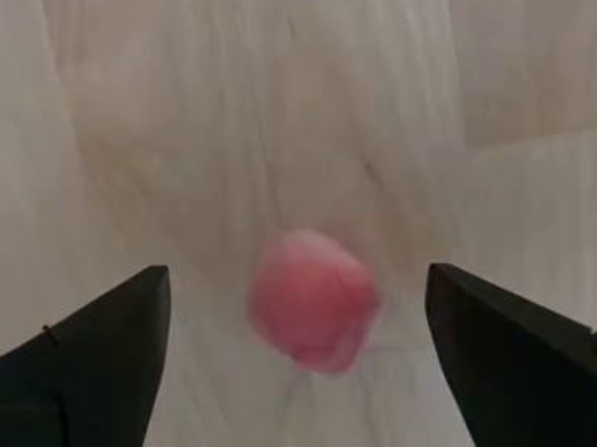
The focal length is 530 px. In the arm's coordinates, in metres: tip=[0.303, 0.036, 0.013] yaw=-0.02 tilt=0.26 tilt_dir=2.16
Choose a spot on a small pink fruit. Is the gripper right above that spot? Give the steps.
Small pink fruit: at (313, 299)
Where the gripper would land: (297, 284)
Error right in the picture ≈ 0.003 m
Error up in the picture ≈ -0.003 m
Picture right, in the arm's axes = (cos(yaw), sin(yaw)) = (cos(-0.02), sin(-0.02)) = (1.000, -0.020)
Picture up, in the arm's axes = (-sin(yaw), cos(yaw)) = (0.020, 1.000)
Move = error right × picture right + error up × picture up = 0.003 × (1.000, -0.020) + (-0.003) × (0.020, 1.000) = (0.003, -0.003) m
Goal = tip + move = (0.303, 0.036) + (0.003, -0.003) = (0.306, 0.033) m
Distance to move = √(0.003² + (-0.003)²) = 0.004 m
Lined up (within 0.02 m)? 0.004 < 0.02, so yes
